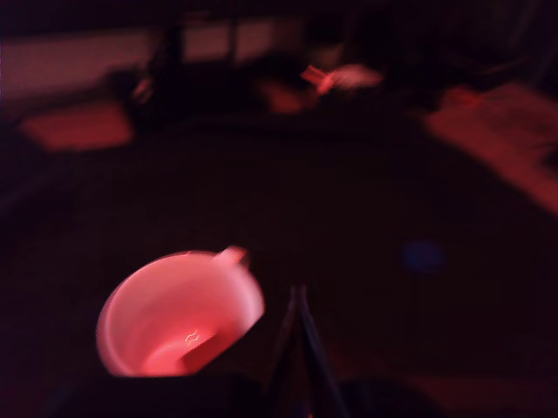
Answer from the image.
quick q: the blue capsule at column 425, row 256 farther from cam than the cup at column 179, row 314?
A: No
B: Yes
B
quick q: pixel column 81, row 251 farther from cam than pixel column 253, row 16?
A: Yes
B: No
B
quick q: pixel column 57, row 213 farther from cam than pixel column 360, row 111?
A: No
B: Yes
A
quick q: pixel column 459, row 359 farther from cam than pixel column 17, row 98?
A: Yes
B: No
B
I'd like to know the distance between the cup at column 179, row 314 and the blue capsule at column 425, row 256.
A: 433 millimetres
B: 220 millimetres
B
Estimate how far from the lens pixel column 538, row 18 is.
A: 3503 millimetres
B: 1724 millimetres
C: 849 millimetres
C
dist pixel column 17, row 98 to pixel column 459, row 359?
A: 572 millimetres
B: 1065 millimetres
A
